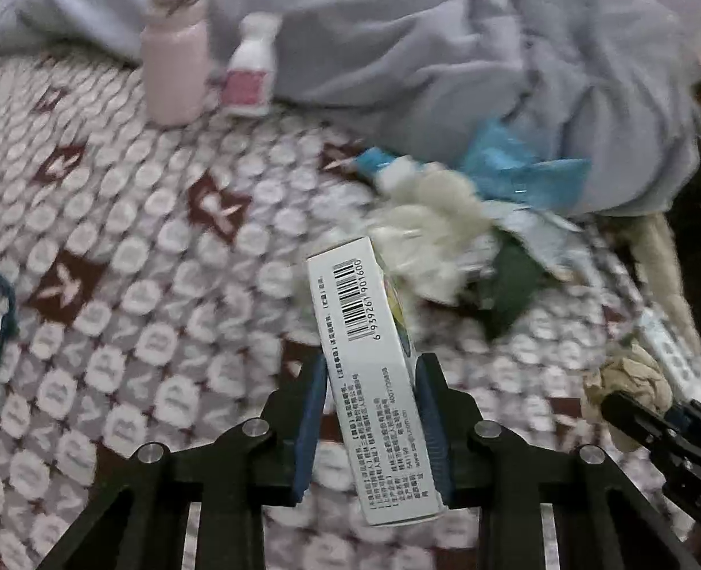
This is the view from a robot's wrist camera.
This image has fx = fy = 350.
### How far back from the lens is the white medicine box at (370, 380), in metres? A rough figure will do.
Estimated at 0.12m.

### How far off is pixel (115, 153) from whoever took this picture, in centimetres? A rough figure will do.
Depth: 26cm.

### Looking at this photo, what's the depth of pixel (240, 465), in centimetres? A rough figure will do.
Roughly 7cm.

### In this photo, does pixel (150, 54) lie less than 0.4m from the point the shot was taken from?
Yes

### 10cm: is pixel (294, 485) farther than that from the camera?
No

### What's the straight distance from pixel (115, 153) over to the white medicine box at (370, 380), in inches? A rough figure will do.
About 12in, straight-line.

